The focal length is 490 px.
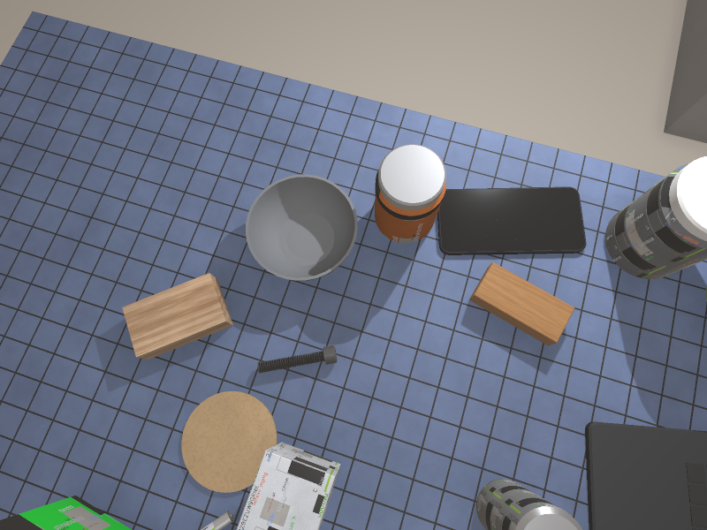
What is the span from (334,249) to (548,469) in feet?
1.02

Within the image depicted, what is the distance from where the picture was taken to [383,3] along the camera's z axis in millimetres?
1518

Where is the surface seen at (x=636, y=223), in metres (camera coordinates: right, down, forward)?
(0.275, -0.040, 0.470)

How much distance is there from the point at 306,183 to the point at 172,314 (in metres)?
0.20

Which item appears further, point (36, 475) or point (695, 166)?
point (36, 475)

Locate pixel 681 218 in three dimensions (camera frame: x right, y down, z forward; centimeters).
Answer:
(28.0, -4.0, 41.4)

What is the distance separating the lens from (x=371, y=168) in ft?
1.88

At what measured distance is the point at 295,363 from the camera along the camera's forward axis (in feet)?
1.65

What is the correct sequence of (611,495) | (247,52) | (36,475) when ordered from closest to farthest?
(611,495)
(36,475)
(247,52)

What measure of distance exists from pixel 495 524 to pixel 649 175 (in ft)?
1.38

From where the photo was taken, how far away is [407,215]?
1.508ft

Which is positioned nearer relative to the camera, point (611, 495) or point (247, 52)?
point (611, 495)

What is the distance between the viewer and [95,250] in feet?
1.83

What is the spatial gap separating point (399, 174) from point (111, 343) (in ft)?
1.17

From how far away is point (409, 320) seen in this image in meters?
0.52

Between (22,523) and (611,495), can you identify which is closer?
(22,523)

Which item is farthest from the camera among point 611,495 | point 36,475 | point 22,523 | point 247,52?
point 247,52

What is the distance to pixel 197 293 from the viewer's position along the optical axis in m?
0.51

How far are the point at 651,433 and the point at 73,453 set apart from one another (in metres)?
0.58

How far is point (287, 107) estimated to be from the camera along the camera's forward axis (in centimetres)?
59.8

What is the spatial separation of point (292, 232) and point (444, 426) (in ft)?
0.86

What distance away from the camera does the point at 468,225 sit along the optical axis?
540 mm

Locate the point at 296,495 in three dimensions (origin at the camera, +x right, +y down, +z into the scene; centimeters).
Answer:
(-4.8, 19.3, 40.5)
